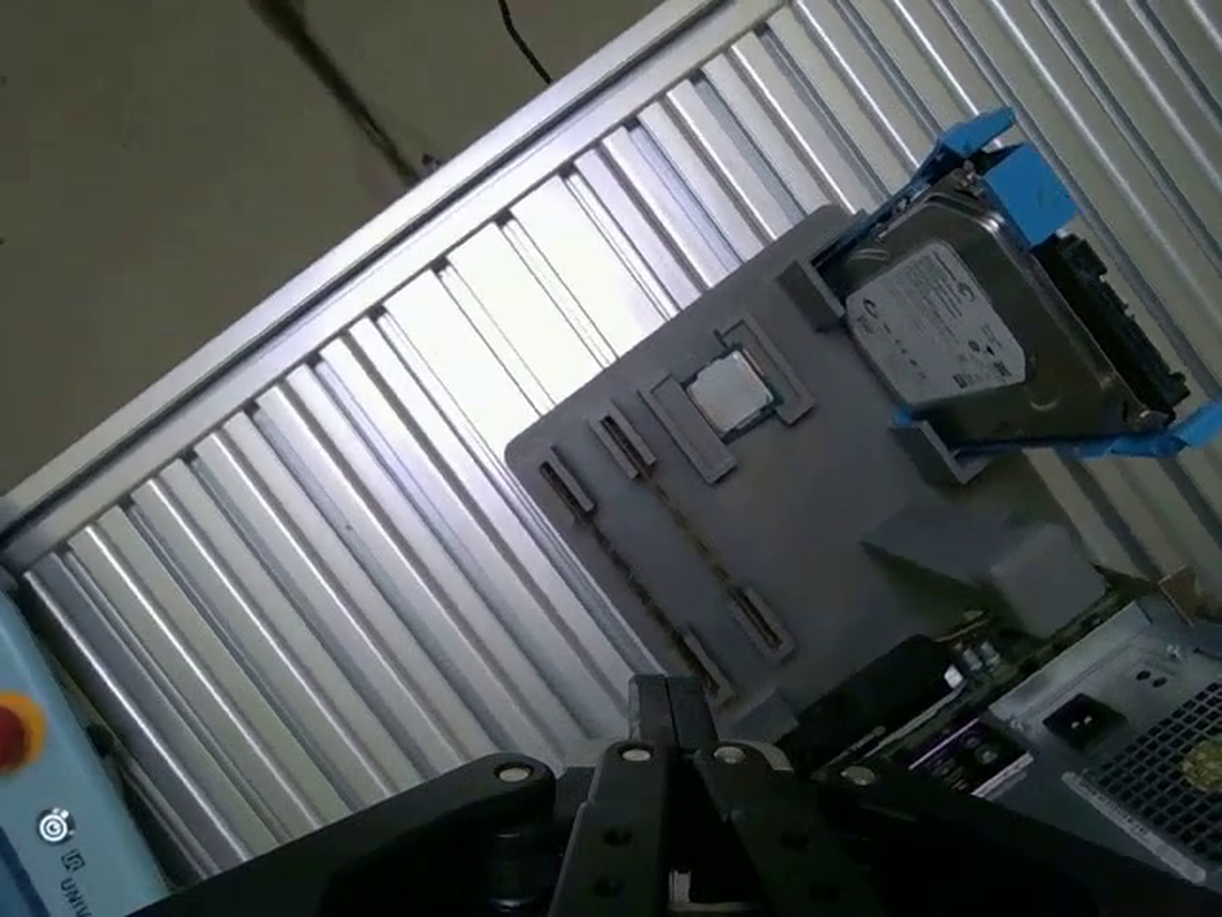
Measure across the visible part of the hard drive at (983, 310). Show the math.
Physical size ~ 9.9 cm
Edges: (906, 201), (1073, 436)
Size in pixels = sqrt((1073 - 906)**2 + (436 - 201)**2) = 288 px
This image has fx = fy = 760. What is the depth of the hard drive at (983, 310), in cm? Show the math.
Depth = focal length * physical size / size in pixels = 760 * 9.9 / 288 = 26.1 cm
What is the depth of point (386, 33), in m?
1.028
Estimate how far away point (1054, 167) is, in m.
0.375
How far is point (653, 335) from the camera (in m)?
0.369
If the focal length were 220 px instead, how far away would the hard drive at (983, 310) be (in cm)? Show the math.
Depth = focal length * physical size / size in pixels = 220 * 9.9 / 288 = 7.6 cm
